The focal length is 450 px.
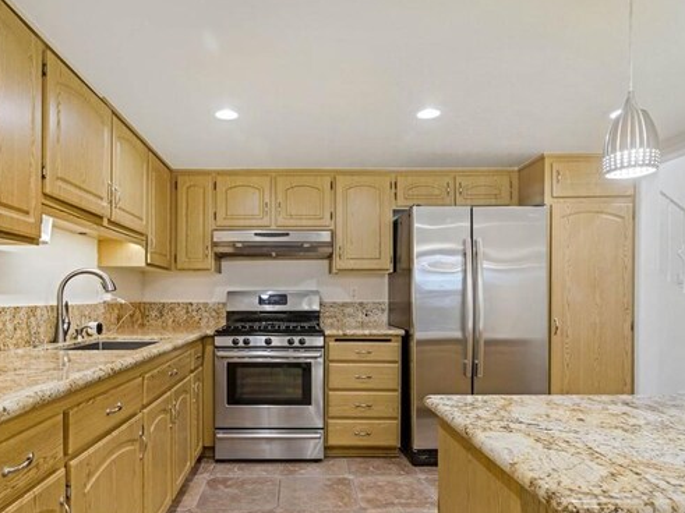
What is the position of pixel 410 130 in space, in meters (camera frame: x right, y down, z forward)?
(0.42, -0.78, 2.81)

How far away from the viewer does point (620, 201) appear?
3257mm

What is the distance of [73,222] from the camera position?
2112 mm

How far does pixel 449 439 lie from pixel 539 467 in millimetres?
526

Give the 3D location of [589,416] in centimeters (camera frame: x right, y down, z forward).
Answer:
(63, 41, 115)

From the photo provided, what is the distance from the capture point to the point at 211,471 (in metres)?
3.04

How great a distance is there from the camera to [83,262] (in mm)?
2858

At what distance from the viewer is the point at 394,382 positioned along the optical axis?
3322mm

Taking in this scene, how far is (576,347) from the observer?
10.5 feet

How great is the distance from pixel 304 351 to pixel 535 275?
1.72 m

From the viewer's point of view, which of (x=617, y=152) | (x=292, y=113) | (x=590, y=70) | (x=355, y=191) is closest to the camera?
(x=617, y=152)

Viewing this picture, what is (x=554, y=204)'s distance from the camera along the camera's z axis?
325 cm

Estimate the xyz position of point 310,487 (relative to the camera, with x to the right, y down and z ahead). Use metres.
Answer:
(-0.20, 1.45, 2.81)

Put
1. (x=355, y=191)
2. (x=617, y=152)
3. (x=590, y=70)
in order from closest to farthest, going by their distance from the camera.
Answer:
(x=617, y=152), (x=590, y=70), (x=355, y=191)

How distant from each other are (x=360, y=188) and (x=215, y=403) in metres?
1.98

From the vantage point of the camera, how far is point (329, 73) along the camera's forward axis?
206 cm

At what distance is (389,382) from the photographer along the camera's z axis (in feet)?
10.9

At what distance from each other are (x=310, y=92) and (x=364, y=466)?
8.19 feet

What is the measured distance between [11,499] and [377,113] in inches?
88.3

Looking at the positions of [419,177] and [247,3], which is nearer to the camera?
[247,3]

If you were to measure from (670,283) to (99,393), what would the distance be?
446 cm
